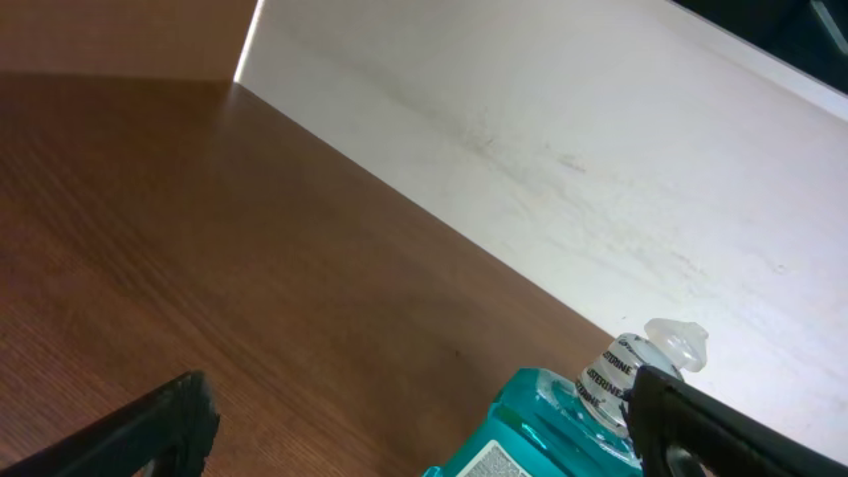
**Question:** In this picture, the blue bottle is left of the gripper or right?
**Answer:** To reach the blue bottle, the hand has to go right.

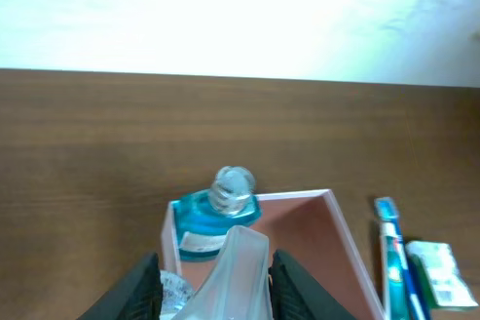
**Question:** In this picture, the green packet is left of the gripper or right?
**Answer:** To reach the green packet, the hand has to go right.

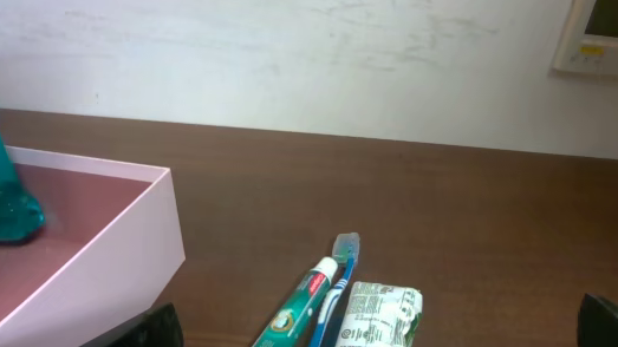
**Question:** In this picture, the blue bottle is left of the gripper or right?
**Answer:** To reach the blue bottle, the hand has to go left.

